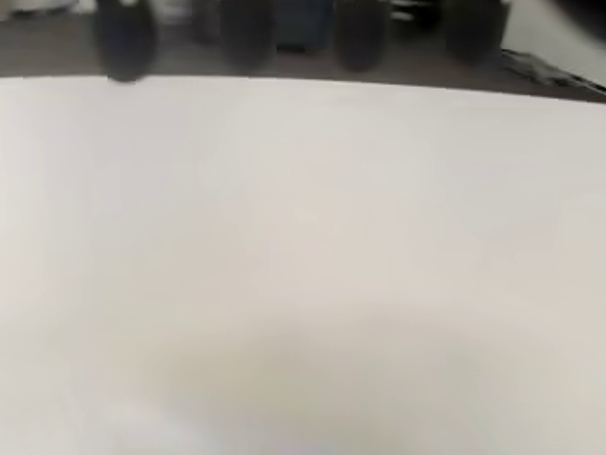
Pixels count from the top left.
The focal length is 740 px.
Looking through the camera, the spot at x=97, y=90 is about 42.7 cm away.
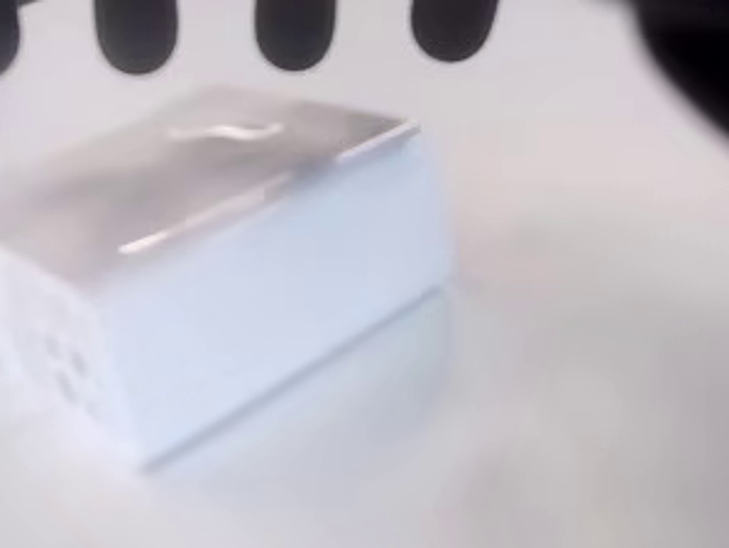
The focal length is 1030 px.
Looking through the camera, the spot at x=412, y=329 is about 15.5 cm away.
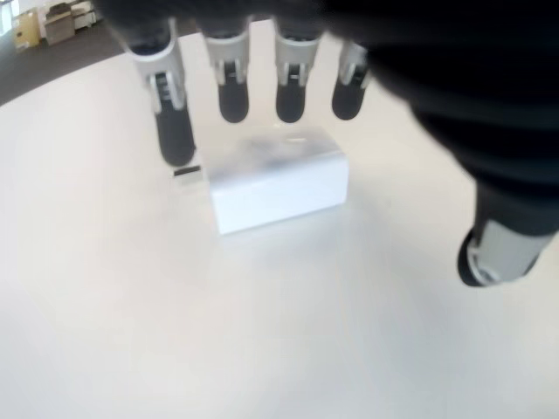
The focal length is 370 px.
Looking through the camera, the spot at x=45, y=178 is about 22.2 cm away.
